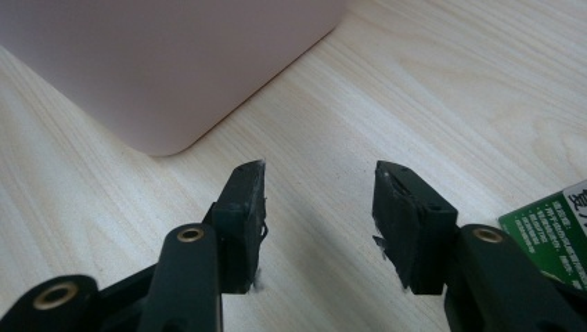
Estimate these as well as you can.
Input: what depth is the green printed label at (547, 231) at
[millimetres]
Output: Roughly 104 mm from the viewpoint.
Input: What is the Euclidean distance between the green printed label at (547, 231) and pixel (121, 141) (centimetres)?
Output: roughly 18.8 cm
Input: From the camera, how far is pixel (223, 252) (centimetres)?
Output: Pixel (223, 252) sits about 7.4 cm away.
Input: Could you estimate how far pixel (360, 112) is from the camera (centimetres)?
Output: About 15.6 cm.
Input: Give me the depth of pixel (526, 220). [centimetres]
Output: 11.3 cm from the camera.
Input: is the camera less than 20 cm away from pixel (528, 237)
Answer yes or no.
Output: Yes
